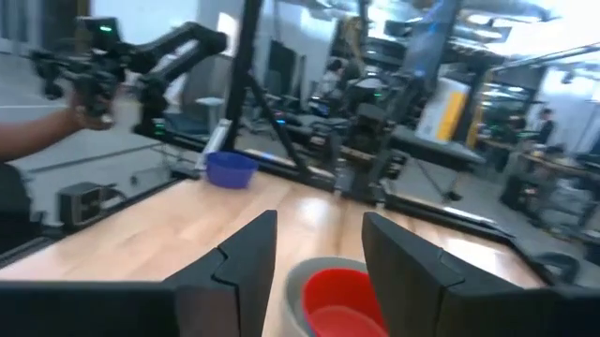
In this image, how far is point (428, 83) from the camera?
0.800 metres

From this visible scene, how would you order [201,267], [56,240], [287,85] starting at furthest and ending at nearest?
[287,85], [56,240], [201,267]

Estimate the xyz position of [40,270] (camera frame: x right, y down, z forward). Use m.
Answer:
(-0.274, 0.107, 0.321)

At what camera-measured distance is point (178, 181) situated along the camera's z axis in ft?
2.075

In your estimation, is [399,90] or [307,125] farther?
[307,125]

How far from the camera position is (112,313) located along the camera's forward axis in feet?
0.112

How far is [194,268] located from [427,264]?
51 millimetres

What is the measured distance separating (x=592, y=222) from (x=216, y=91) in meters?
4.780

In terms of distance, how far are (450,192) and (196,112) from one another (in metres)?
2.010

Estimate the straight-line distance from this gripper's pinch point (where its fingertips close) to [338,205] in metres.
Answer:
0.626

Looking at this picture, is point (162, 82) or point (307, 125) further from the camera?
point (307, 125)

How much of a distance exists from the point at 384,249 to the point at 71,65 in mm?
650

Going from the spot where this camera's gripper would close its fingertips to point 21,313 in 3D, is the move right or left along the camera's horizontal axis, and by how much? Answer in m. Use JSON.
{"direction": "left", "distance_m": 0.042}

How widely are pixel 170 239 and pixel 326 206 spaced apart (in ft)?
1.200

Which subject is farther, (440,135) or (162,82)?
(440,135)

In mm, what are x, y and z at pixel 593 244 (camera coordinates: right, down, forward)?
(3468, 871, 3522)

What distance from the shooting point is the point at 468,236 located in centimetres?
74.1

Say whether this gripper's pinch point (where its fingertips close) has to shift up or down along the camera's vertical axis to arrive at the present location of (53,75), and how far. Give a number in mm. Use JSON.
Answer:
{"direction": "up", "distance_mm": 188}

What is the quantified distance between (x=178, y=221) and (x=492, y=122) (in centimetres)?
473.3

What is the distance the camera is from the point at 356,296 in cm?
34.1

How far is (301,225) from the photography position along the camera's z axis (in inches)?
22.74

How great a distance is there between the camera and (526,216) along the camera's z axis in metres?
4.127

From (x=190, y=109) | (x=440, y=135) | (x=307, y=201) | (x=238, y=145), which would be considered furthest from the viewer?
(x=190, y=109)

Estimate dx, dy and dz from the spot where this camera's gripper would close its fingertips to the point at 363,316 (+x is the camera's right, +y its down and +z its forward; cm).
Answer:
(6.1, 14.2, 22.1)

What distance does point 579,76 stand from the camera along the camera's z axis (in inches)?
147.63

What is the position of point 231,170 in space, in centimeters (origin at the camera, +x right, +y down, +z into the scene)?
(-14.2, 0.1, 64.9)

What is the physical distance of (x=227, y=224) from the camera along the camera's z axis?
1.685 feet
